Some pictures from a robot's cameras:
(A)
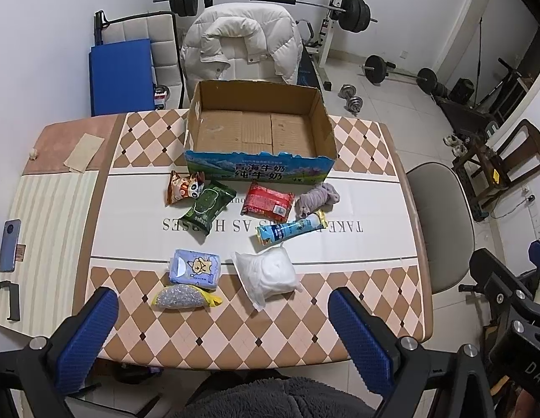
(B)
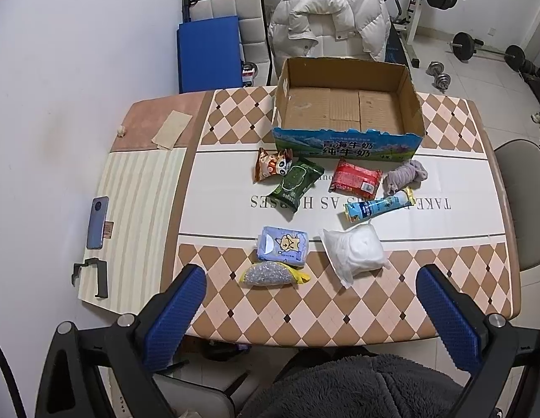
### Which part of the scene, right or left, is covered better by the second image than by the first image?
Left

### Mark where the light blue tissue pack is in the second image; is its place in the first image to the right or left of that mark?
Left

